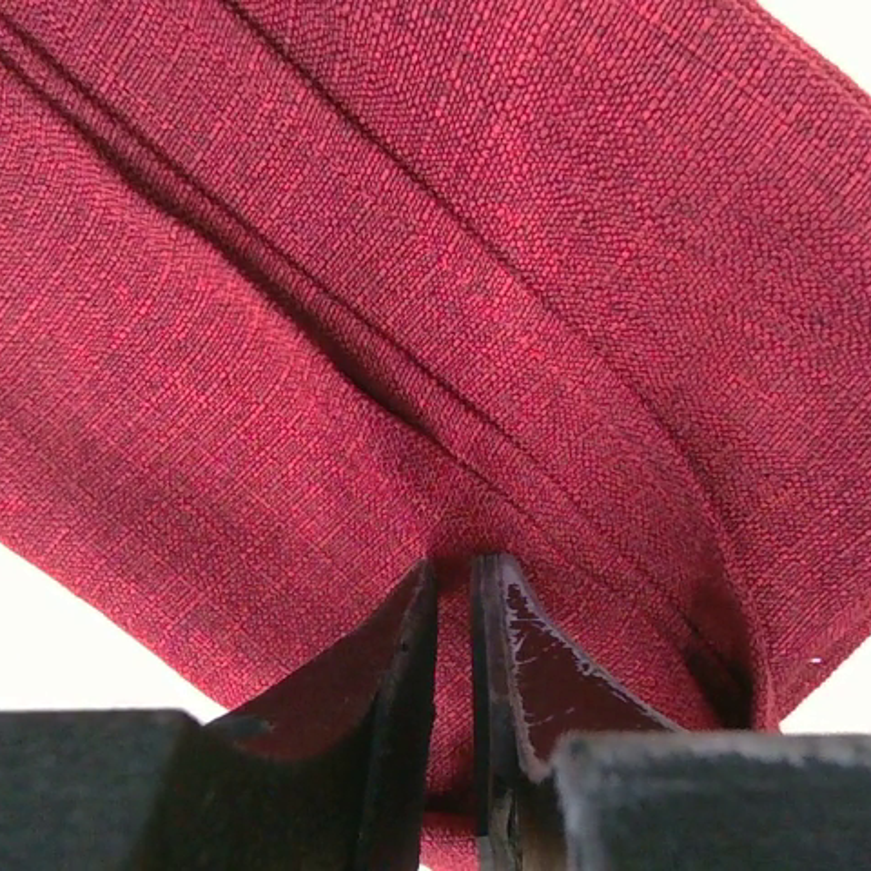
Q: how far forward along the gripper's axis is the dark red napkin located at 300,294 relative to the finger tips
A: Along where the gripper points, the separation between its tips and the dark red napkin located at 300,294 is 0.9 inches.
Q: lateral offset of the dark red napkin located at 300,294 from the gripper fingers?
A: The left-right offset of the dark red napkin located at 300,294 with respect to the end effector is 1.0 inches left.
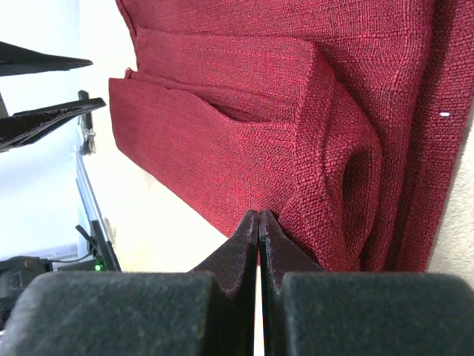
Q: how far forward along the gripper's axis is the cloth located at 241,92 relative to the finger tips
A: Along where the gripper points, the separation between its tips and the cloth located at 241,92 is 2.0 inches.
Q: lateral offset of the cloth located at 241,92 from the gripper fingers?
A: The left-right offset of the cloth located at 241,92 with respect to the end effector is 0.3 inches left.
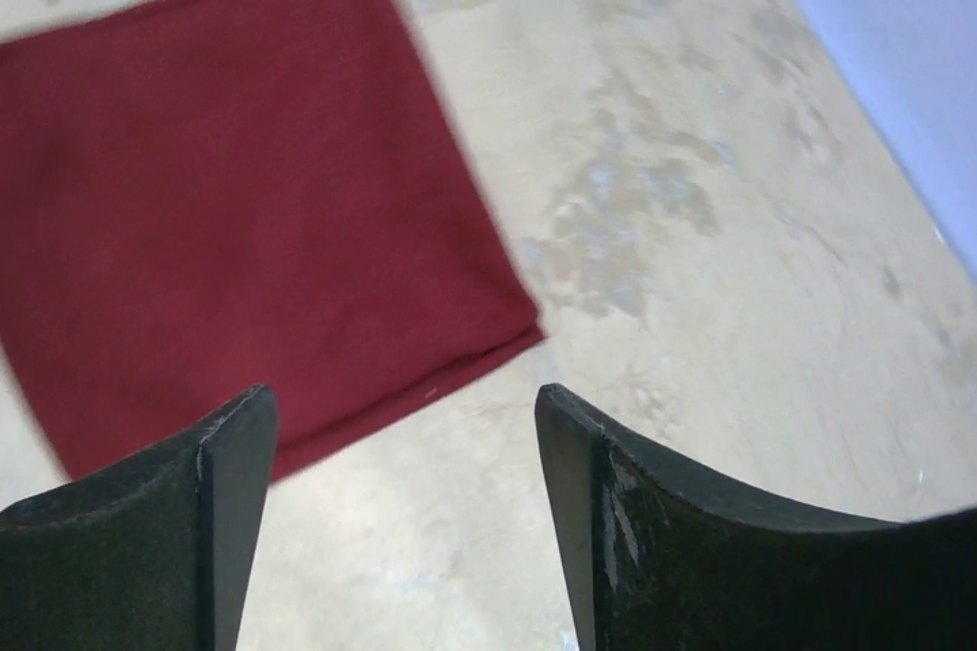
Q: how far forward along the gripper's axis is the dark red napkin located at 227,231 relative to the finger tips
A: Along where the gripper points, the separation between its tips and the dark red napkin located at 227,231 is 6.0 inches.
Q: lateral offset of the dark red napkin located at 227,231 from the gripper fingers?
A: The left-right offset of the dark red napkin located at 227,231 with respect to the end effector is 3.7 inches left.
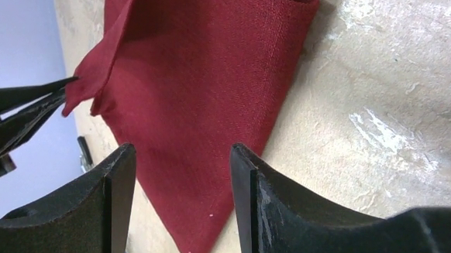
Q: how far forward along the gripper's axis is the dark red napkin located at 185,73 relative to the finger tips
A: Along where the gripper points, the separation between its tips and the dark red napkin located at 185,73 is 4.1 inches.
